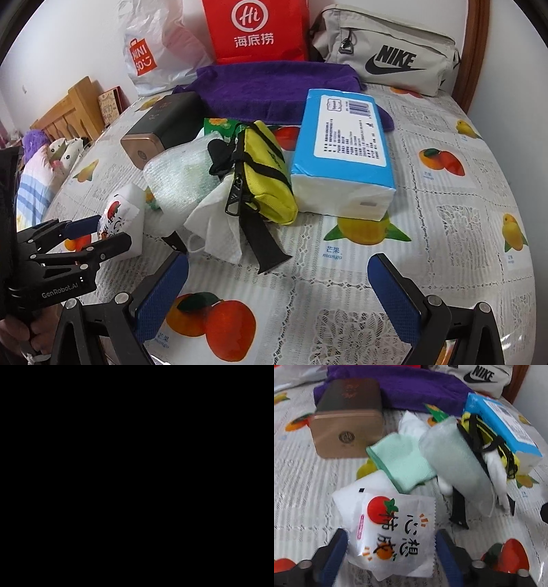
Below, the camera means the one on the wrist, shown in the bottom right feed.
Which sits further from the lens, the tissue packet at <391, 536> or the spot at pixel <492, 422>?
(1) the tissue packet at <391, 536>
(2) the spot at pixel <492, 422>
2

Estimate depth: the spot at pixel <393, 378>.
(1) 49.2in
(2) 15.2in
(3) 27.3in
2

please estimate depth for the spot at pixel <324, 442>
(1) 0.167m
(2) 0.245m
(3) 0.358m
1

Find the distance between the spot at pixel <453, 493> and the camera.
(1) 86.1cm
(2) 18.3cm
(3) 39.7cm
2

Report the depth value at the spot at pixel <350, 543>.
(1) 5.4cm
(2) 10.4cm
2

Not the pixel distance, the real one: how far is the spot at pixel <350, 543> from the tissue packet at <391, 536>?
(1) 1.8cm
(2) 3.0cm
2

